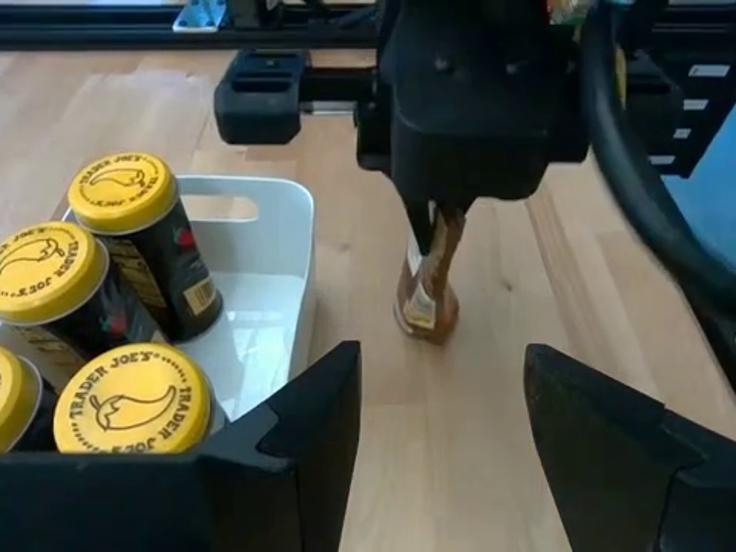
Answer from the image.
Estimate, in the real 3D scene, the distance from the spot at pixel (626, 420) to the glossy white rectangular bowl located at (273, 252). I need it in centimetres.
28.5 cm
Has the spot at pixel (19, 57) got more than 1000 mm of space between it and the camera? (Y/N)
N
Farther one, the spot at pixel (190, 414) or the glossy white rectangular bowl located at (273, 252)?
the glossy white rectangular bowl located at (273, 252)
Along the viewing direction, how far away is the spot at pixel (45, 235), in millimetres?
221 mm
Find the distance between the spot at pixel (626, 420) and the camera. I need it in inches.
2.7 in
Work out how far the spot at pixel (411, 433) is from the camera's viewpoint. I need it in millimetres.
279 mm
